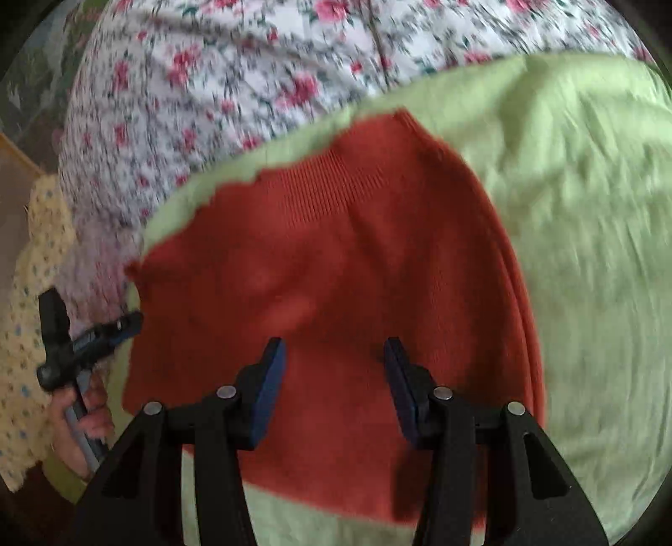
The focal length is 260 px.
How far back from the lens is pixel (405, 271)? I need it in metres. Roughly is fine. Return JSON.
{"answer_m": 0.15}
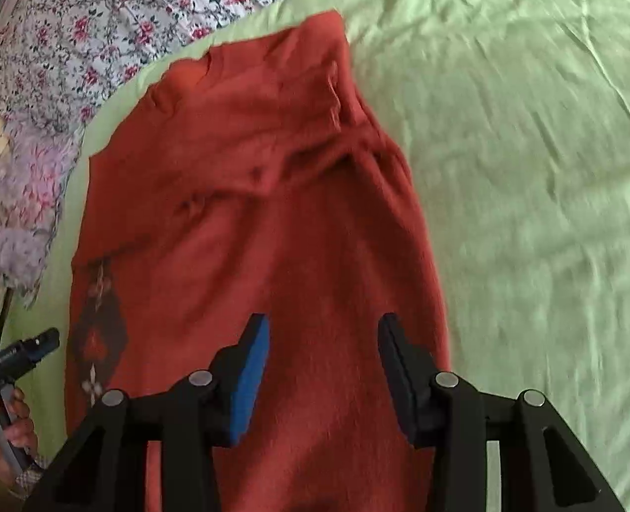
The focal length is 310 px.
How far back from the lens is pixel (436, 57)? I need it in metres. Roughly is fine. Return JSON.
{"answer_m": 0.21}
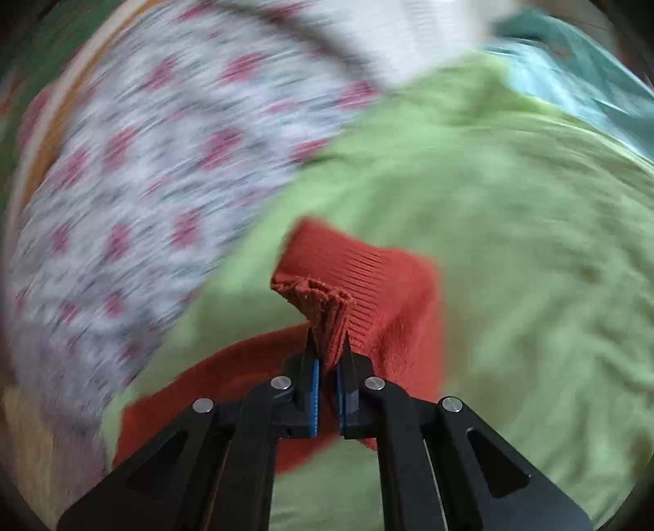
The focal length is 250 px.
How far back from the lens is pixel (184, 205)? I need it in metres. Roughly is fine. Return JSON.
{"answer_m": 0.26}
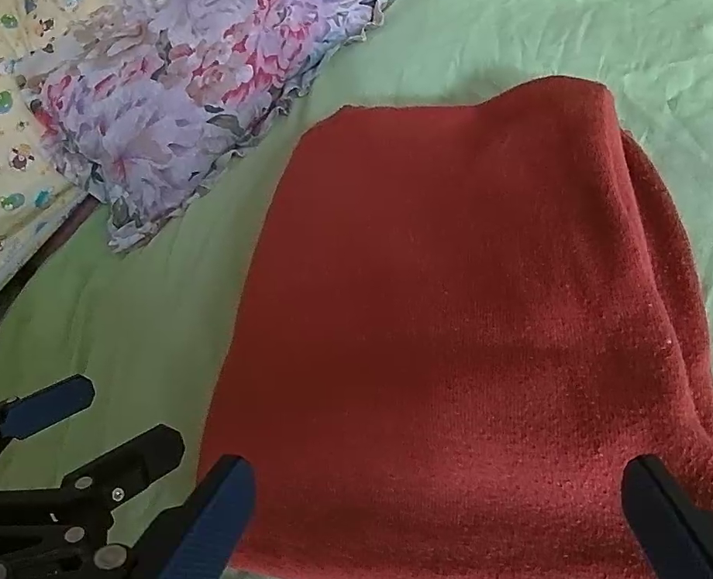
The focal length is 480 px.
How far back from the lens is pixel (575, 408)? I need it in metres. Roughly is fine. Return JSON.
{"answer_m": 0.15}
